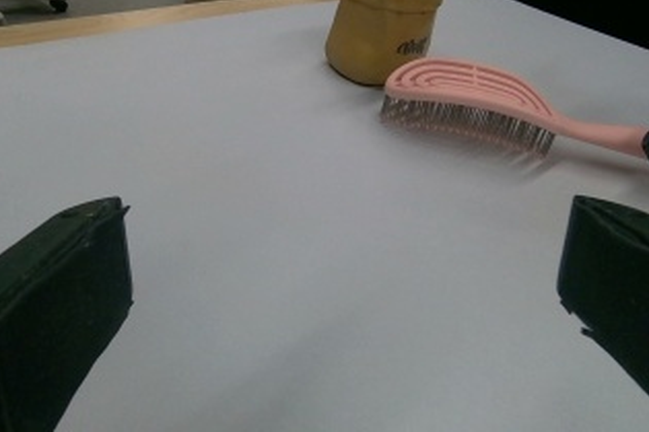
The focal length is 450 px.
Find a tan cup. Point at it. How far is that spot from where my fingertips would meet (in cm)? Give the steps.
Where the fingertips would meet: at (335, 215), depth ≈ 11.4 cm
Tan cup: at (386, 15), depth ≈ 32.0 cm
Ahead = object depth - fingertip depth = 32.0 - 11.4 = 20.6 cm
Right of the fingertips ≈ 5.4 cm
Down from the fingertips ≈ -13.0 cm
Total distance = √(ahead² + right² + down²) = √(20.6² + 5.4² + (-13.0)²) = 25.0 cm
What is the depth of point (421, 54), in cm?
35.7
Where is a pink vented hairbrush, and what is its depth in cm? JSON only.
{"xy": [458, 97], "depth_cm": 28.9}
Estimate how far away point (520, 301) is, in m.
0.204
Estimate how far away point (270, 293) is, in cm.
19.1
